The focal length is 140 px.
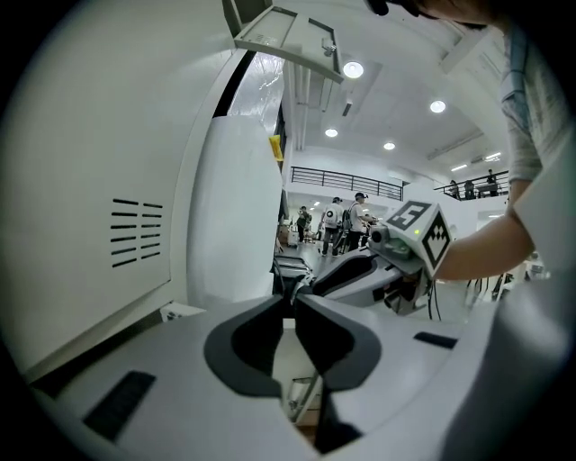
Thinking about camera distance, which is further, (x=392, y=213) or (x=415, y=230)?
(x=392, y=213)

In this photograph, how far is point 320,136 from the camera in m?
4.984

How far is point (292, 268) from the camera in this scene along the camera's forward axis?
5.194 ft

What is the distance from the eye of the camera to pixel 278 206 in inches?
28.63

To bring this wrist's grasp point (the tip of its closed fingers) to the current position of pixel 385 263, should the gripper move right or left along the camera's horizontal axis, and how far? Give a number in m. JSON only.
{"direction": "right", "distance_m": 0.113}

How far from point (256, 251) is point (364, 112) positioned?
5486mm

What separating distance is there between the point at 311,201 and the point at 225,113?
19.708ft

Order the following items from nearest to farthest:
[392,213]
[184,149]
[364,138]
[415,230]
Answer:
1. [415,230]
2. [184,149]
3. [392,213]
4. [364,138]

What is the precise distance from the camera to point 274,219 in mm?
655

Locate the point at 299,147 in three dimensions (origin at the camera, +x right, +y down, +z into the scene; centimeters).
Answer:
(47.1, -377.2, 556.5)

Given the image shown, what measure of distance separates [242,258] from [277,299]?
9.73 inches

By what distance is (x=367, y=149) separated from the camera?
16.415ft

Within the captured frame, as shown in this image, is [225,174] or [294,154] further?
[294,154]

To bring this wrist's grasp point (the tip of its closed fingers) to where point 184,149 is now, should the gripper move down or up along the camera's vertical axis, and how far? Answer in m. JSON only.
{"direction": "up", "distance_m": 0.160}

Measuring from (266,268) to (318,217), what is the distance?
577.0 centimetres

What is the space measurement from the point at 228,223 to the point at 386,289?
280 mm

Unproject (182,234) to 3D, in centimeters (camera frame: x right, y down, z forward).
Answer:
(-15.7, 0.6, 17.1)

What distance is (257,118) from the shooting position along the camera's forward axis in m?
0.251

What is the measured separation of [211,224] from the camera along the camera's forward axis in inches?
10.20

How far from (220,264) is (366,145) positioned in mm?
6803

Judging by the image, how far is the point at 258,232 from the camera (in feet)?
1.430

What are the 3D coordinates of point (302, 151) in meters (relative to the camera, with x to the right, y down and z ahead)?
(0.641, -3.615, 5.689)

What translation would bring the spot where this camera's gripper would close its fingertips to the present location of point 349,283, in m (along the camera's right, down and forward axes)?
(0.064, 0.009, 0.038)

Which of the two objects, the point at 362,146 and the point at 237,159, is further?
the point at 362,146

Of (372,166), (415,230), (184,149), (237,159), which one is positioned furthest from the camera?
(372,166)

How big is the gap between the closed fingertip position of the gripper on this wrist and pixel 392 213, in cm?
17.4

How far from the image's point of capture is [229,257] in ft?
0.861
